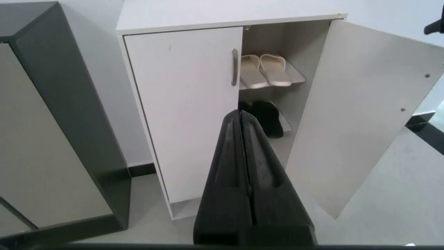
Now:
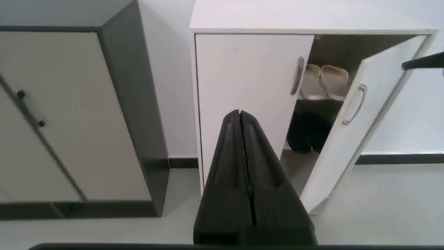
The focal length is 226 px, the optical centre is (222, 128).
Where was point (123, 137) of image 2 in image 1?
[67, 153]
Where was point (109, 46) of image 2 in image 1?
[29, 57]
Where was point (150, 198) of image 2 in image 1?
[111, 212]
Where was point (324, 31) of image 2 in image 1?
[250, 22]
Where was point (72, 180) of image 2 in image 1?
[15, 210]
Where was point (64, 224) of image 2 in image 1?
out of view
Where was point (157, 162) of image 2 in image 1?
[114, 173]
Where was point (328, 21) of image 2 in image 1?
[254, 12]
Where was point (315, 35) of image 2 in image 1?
[243, 27]
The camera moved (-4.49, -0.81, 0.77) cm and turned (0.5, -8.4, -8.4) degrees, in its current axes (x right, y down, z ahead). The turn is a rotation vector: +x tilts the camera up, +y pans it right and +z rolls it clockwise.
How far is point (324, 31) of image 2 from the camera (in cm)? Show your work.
Match in image 1: (250, 22)
Lens distortion: small
Corrected for the turn = (250, 22) rotated by (-0.5, 8.4, 8.4) degrees = (300, 29)
Shift in x = 300 − 324 = -24 px
Pixels from centre = 300 − 222 = 78 px
Depth = (focal length × move right − pixels from centre × move ahead) / shift = (226 × (-4.49) − 78 × 0.77) / (-24) = (-1014.74 − 60.06) / (-24) = -1074.8 / (-24) = 44.8 cm
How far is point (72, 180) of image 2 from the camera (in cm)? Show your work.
Match in image 1: (15, 210)
Lens distortion: small
Corrected for the turn = (15, 210) rotated by (-0.5, 8.4, 8.4) degrees = (60, 177)
Shift in x = 60 − 72 = -12 px
Pixels from centre = 60 − 222 = -162 px
Depth = (focal length × move right − pixels from centre × move ahead) / shift = (226 × (-4.49) − (-162) × 0.77) / (-12) = (-1014.74 − (-124.74)) / (-12) = -890 / (-12) = 74.2 cm
